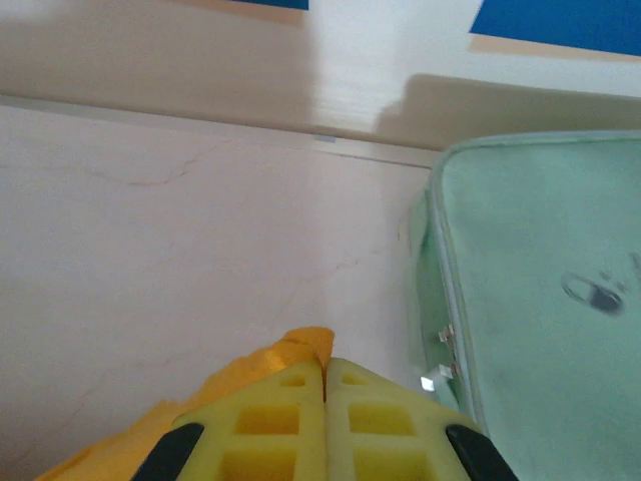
distance camera point (x=225, y=19)
In cm, please.
Answer: ~31.5 cm
For this image, determine the depth of point (x=218, y=64). In cm, please.
Answer: ~36.0 cm
Guess how far point (x=392, y=131) is from the lens. In cm, please.
Answer: ~41.3 cm
